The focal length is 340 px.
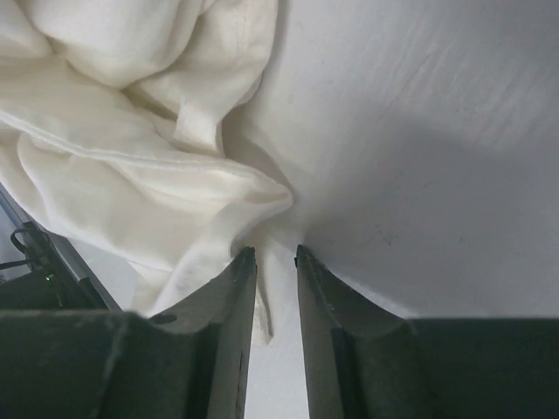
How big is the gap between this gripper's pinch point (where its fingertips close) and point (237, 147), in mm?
53

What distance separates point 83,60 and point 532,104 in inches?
6.62

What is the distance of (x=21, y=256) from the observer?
454 mm

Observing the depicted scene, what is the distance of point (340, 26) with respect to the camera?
0.113m

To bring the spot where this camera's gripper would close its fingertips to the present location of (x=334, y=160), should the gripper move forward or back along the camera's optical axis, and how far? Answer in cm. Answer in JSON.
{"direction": "back", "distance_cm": 2.1}

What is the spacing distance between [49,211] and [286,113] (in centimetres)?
14.0

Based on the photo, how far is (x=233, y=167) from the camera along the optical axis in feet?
0.463

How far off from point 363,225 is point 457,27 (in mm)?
68

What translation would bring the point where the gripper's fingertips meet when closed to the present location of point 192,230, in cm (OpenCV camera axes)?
(-4.3, -1.0, 2.1)

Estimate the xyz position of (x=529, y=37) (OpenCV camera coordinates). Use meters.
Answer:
(0.062, -0.044, 0.084)

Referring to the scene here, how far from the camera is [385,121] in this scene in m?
0.112

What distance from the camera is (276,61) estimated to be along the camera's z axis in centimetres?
13.2

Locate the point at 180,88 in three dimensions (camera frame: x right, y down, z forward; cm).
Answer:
(-4.3, -5.4, 14.5)

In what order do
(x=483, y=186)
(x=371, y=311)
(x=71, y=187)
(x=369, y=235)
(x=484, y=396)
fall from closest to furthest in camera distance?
1. (x=484, y=396)
2. (x=371, y=311)
3. (x=483, y=186)
4. (x=369, y=235)
5. (x=71, y=187)

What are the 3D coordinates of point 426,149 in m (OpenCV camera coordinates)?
(0.046, -0.020, 0.106)

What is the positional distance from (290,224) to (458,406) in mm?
124

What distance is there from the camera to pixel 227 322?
73mm

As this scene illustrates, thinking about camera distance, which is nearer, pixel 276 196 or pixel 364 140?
pixel 364 140

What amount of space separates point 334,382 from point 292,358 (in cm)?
12.6

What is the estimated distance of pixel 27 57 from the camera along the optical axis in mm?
148

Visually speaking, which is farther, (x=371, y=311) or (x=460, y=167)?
(x=460, y=167)

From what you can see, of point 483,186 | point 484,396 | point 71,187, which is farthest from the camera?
point 71,187

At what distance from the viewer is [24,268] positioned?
0.439 m

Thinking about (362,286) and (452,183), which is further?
(362,286)

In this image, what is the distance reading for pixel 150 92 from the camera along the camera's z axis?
0.521ft

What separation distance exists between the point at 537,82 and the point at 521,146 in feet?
0.052

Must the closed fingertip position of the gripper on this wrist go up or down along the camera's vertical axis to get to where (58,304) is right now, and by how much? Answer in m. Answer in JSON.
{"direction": "down", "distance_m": 0.083}
